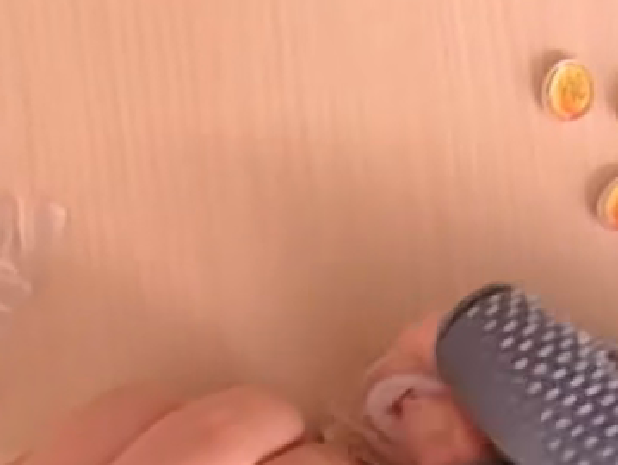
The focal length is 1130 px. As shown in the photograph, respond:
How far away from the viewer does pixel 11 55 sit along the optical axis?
259mm

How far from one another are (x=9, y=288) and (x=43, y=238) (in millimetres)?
13

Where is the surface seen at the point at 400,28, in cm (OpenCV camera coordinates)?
(2.1, -4.8, 26.8)

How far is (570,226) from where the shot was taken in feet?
0.876

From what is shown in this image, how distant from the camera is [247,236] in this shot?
26.2cm

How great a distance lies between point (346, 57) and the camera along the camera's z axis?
10.49 inches

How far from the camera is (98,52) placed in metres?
0.261

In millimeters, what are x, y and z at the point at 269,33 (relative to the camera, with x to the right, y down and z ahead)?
(-9, -46, 265)

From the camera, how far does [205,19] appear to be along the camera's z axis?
26.3 centimetres

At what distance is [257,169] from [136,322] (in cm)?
4.4

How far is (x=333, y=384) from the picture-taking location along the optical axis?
257 mm

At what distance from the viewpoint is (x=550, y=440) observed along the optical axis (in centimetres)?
20.2

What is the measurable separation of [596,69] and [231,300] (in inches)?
4.07

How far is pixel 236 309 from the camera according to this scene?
260 mm

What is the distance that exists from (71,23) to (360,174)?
74 millimetres

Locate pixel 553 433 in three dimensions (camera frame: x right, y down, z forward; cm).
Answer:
(4.4, 3.6, 20.2)

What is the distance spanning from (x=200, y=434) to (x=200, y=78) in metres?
0.091

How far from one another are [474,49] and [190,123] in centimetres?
6.9
